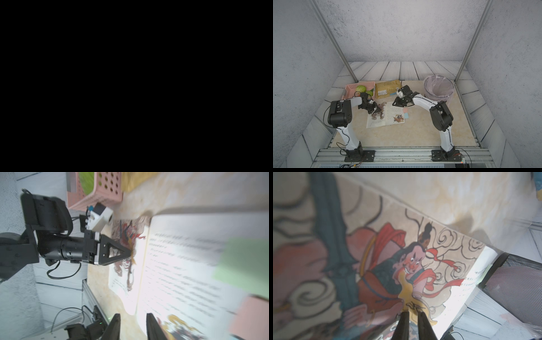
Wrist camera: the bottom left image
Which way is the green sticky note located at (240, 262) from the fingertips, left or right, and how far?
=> Close to 12.7 centimetres right.
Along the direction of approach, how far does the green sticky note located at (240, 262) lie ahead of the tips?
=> 3.8 centimetres in the pointing direction.
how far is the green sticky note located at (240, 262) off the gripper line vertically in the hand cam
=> That's 3.5 centimetres up, gripper frame.
